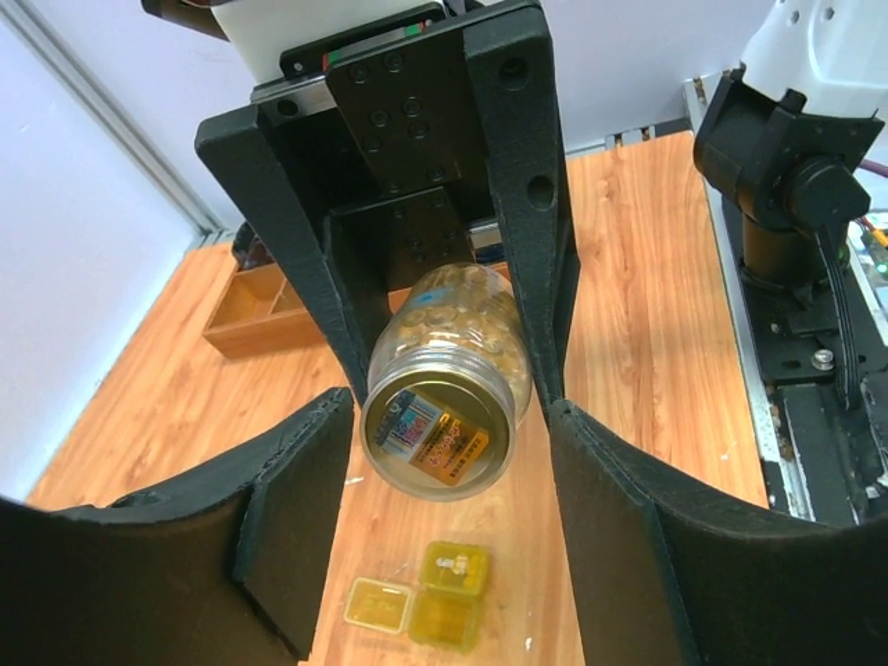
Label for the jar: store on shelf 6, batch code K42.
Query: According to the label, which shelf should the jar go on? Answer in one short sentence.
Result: The jar should go on shelf 6.
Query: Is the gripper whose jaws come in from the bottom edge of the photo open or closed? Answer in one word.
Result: Open
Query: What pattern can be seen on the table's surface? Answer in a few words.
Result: Light brown wood grain
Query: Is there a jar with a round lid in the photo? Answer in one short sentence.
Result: Yes, there is a jar with a round lid.
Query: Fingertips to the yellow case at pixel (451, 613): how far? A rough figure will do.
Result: 0.23 meters
